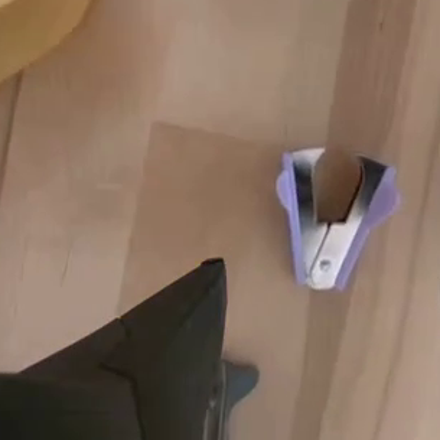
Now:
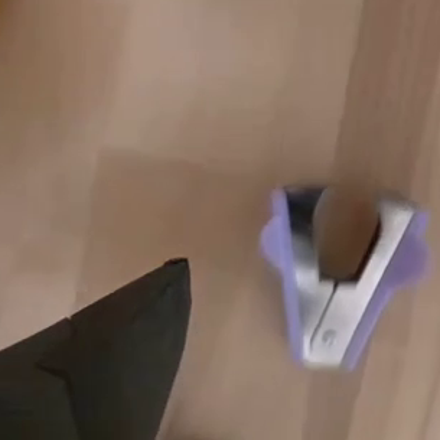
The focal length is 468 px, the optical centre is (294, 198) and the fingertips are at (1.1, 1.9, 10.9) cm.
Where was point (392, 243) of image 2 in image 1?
[371, 193]
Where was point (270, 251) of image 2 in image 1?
[280, 196]
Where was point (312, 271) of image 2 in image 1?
[312, 216]
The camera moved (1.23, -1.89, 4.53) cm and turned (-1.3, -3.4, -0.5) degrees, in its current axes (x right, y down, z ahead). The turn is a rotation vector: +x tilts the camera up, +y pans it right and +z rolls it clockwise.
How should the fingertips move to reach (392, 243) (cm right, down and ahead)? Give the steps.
Same point in image 1: (371, 193)
Lens distortion: small
Without the rotation = (371, 193) rotated by (1.3, 3.4, 0.5) degrees = (400, 183)
Shift in y = 183 − 243 = -60 px
Pixels from centre = 183 − 198 = -15 px
Depth = (focal length × move down − pixels from centre × move ahead) / shift = (468 × (-1.89) − (-15) × 4.53) / (-60) = (-884.52 − (-67.95)) / (-60) = -816.57 / (-60) = 13.6 cm
Right of the camera = (x − centre x) × depth / focal length = (392 − 294) × 13.6 / 468 = 2.8 cm
Down from the camera = (y − centre y) × depth / focal length = (243 − 198) × 13.6 / 468 = 1.3 cm
Offset = (right, down, depth) − fingertips = (2.8, 1.3, 13.6) − (1.1, 1.9, 10.9) = (1.7, -0.6, 2.7) cm
Between the fingers? no
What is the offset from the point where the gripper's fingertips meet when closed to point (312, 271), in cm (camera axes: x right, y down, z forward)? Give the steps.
Same point in image 1: (312, 216)
Lens distortion: small
Without the rotation = (312, 216) rotated by (1.3, 3.4, 0.5) degrees = (340, 206)
Shift in y = 206 − 271 = -65 px
Pixels from centre = 206 − 198 = 8 px
Depth = (focal length × move down − pixels from centre × move ahead) / shift = (468 × (-1.89) − 8 × 4.53) / (-65) = (-884.52 − 36.24) / (-65) = -920.76 / (-65) = 14.2 cm
Right of the camera = (x − centre x) × depth / focal length = (312 − 294) × 14.2 / 468 = 0.5 cm
Down from the camera = (y − centre y) × depth / focal length = (271 − 198) × 14.2 / 468 = 2.2 cm
Offset = (right, down, depth) − fingertips = (0.5, 2.2, 14.2) − (1.1, 1.9, 10.9) = (-0.6, 0.3, 3.3) cm
Between the fingers? no
